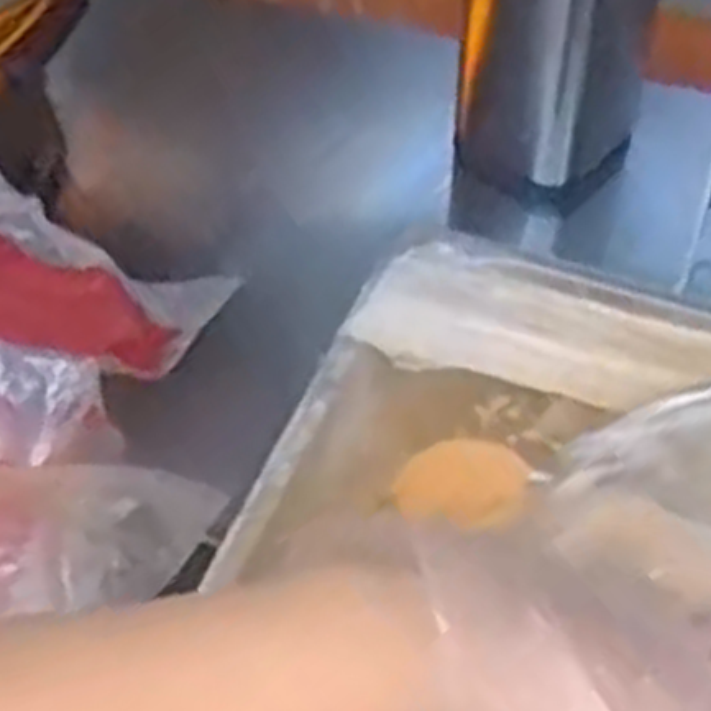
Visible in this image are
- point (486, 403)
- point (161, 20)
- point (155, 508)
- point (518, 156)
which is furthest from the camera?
point (161, 20)

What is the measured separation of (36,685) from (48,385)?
0.802 feet

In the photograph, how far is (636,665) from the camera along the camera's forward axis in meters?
0.379

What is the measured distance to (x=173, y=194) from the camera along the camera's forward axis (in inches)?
44.71

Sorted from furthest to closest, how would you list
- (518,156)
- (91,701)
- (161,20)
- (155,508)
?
1. (161,20)
2. (518,156)
3. (155,508)
4. (91,701)

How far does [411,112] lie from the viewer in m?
1.139

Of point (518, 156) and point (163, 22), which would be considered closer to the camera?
point (518, 156)

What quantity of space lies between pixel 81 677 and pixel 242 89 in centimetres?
81.4

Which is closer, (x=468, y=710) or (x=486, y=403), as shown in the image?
(x=468, y=710)

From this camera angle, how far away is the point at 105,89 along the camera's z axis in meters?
1.050

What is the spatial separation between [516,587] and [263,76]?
79.4 cm

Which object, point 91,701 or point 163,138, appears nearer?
point 91,701

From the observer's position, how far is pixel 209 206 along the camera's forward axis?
1144 mm

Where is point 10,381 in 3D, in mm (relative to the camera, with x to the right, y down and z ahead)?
(-147, 12, 575)

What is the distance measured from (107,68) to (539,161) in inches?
14.32

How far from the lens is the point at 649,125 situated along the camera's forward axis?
90.7cm

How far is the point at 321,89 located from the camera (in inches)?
43.88

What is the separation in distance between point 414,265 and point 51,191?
0.352 metres

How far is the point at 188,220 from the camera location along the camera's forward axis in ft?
3.769

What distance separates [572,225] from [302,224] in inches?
13.87

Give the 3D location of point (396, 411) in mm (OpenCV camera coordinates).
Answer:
(21, 29, 679)

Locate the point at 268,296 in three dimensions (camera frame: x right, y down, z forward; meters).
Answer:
(-0.077, -0.052, 1.195)

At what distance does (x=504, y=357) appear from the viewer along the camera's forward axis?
1.939 ft
